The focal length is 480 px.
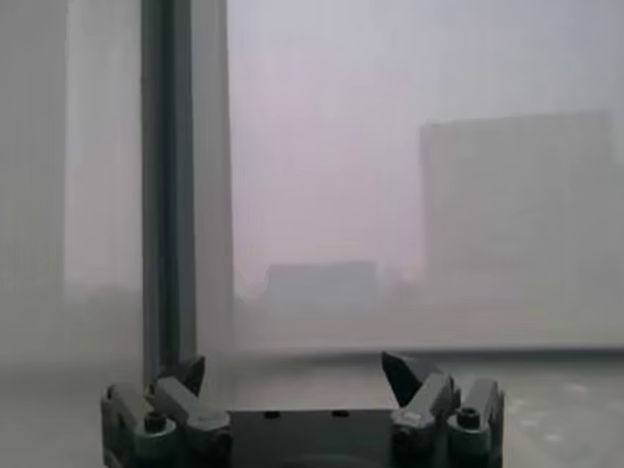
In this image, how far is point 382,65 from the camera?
87.5 centimetres

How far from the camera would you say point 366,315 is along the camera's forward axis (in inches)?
32.31

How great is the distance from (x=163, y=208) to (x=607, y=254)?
76.6 centimetres

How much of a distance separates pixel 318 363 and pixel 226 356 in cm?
16.4

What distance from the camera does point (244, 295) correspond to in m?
0.845

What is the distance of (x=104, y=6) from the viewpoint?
2.968ft

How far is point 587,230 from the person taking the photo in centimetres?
81.7

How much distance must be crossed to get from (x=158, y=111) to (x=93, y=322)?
0.416 m

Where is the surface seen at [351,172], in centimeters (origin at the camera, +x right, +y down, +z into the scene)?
(6.8, -10.8, 85.9)

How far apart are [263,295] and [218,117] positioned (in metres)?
0.339

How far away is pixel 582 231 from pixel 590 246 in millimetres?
26

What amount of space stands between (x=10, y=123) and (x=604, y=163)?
108.6cm

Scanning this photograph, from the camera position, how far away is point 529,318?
799 mm

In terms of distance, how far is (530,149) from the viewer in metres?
0.845

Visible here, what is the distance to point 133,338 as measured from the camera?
33.37 inches

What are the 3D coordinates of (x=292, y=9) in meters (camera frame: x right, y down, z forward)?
(-0.038, -0.412, 0.889)

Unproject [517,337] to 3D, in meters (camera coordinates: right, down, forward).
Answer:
(0.334, 0.169, 0.795)

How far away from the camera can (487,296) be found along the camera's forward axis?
81.1cm
